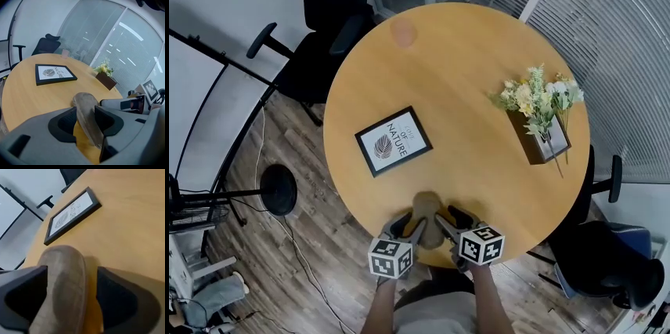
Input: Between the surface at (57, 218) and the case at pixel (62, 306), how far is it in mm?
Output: My estimate is 321 mm.
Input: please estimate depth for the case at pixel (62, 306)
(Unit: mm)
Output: 109 mm or so.
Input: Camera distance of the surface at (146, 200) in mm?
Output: About 158 mm from the camera.
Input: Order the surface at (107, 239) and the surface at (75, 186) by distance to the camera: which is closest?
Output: The surface at (107, 239), it seems.
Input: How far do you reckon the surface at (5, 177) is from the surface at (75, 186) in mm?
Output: Close to 1204 mm.
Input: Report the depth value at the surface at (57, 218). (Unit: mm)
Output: That's 370 mm.
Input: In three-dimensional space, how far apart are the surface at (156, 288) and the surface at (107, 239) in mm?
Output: 103 mm or so.
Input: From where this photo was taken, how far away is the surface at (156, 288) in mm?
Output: Roughly 108 mm.
